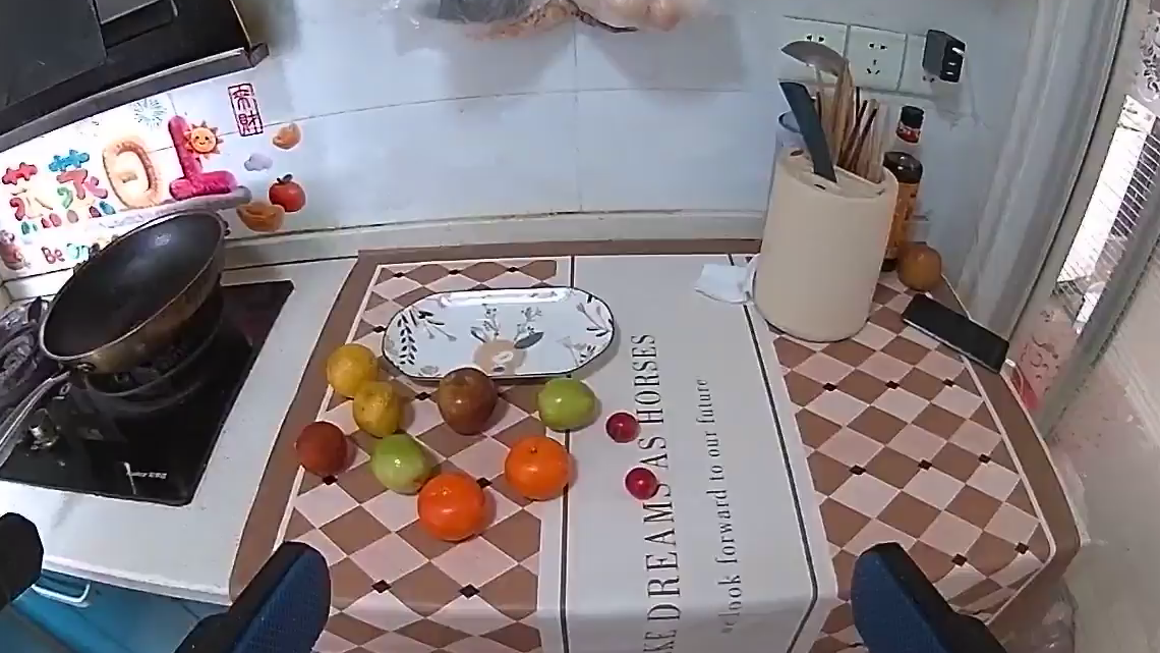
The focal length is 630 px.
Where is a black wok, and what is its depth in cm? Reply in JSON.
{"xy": [122, 307], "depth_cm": 74.2}
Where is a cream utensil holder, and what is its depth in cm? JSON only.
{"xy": [823, 233], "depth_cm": 66.1}
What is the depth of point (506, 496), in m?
0.610
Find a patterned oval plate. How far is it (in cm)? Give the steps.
Position in the image: (512, 330)
Edge pixels: (383, 337), (613, 330)
Apparent size = √((613 - 383)² + (337 - 330)²) = 230 px
True size ≈ 28.4 cm
Depth = focal length · true size / apparent size = 630 · 28.4 / 230 = 77.8 cm
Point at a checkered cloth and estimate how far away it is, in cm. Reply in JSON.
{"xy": [913, 464], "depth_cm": 61.5}
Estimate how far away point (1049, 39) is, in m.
0.564
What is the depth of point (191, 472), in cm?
62.4
